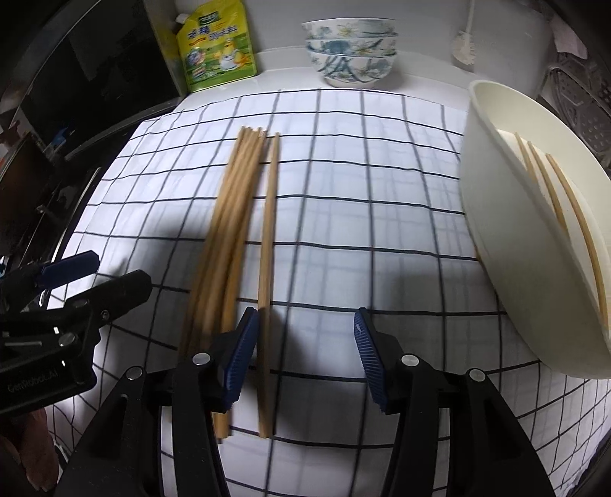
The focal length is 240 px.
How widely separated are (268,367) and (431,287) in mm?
106

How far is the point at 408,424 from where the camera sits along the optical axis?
0.157 feet

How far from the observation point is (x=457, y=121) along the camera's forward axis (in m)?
0.19

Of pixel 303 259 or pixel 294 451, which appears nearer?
pixel 294 451

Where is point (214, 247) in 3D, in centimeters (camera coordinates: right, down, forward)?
(-6.1, -0.9, 14.7)

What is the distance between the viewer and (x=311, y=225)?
0.15m

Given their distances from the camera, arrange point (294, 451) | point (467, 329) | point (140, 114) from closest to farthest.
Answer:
1. point (294, 451)
2. point (467, 329)
3. point (140, 114)

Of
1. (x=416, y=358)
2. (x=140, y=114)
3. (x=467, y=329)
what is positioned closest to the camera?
(x=416, y=358)

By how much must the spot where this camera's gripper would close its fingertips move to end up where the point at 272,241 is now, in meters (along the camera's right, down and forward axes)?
(-0.023, -0.049, 0.021)

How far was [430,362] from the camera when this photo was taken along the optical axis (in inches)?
4.34

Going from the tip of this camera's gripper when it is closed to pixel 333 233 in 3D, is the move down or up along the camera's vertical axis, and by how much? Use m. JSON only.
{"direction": "up", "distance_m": 0.054}

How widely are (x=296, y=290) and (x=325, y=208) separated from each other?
0.06 metres

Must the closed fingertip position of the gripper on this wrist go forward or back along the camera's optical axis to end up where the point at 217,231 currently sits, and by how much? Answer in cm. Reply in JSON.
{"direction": "forward", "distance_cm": 2.3}

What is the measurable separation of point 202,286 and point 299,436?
105mm

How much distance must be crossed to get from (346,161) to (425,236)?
0.283 ft

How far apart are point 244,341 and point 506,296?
14.6 centimetres

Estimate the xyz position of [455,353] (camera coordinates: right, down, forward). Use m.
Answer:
(0.087, 0.054, 0.110)

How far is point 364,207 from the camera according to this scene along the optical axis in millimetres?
156

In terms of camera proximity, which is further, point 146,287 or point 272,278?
point 272,278

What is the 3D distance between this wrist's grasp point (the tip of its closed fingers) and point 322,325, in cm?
0.9

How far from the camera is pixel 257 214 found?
0.16m

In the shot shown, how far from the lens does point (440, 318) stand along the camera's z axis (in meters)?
0.12

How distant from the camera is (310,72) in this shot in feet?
0.92

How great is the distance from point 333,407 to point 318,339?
3.9cm

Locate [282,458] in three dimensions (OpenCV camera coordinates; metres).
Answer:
(-0.013, 0.106, 0.093)

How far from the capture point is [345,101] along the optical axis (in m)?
0.20

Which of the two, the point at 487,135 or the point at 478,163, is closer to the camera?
the point at 487,135
